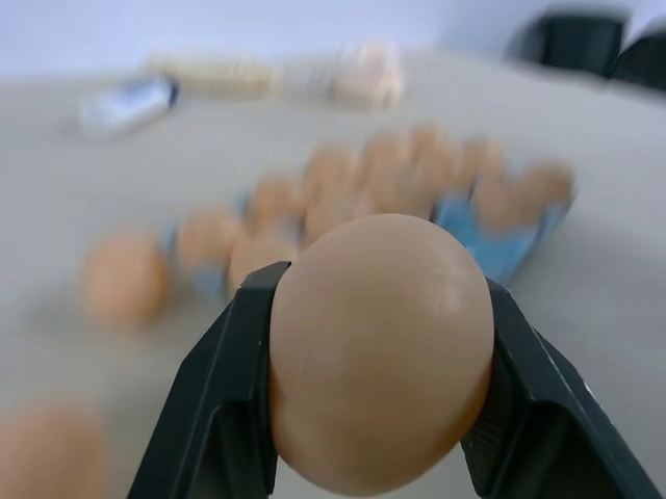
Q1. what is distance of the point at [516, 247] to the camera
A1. around 236mm

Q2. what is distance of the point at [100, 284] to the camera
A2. around 189mm

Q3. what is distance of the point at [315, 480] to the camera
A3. around 66mm

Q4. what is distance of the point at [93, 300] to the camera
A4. around 190mm

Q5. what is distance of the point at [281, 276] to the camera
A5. around 80mm

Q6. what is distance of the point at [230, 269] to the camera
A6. around 191mm

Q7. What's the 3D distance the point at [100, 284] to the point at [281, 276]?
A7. around 148mm

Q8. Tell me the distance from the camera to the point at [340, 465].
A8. around 62mm

